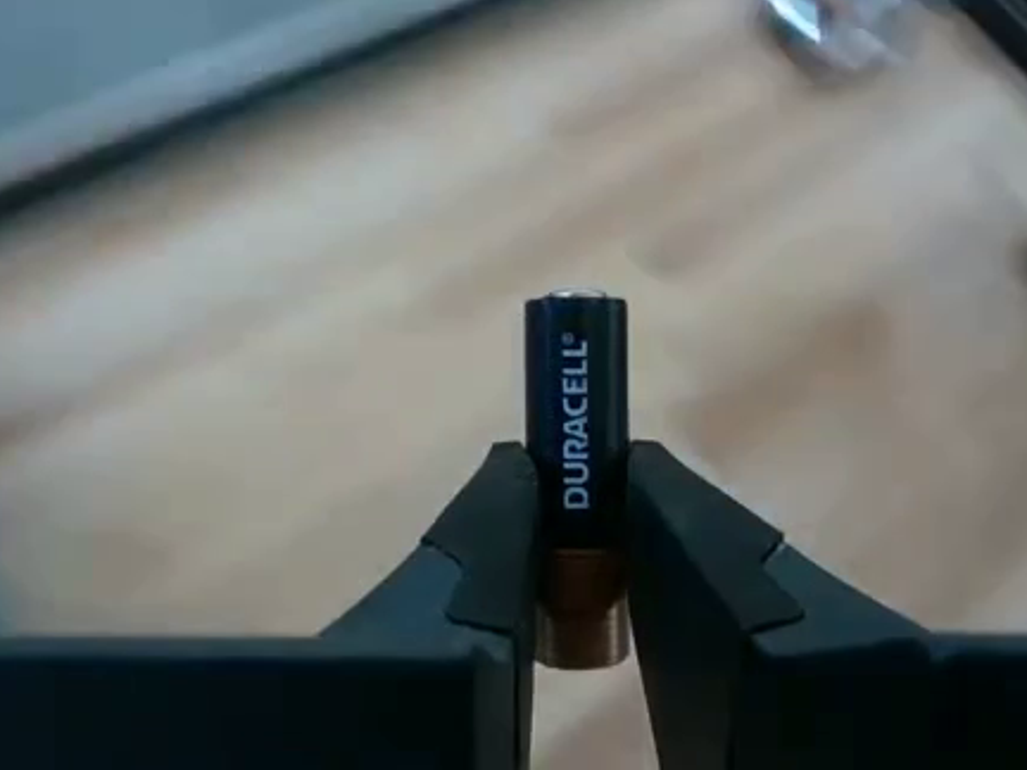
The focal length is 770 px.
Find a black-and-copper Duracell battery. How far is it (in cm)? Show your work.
Pixel: (576, 319)
Edge pixels: (577, 291), (577, 668)
Apparent span = 668 - 291 = 377 px
Actual span: about 4.8 cm
Depth = focal length * actual span / apparent span = 770 * 4.8 / 377 = 9.8 cm
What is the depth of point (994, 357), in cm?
42.7
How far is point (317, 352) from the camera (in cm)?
35.7
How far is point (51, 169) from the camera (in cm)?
35.4
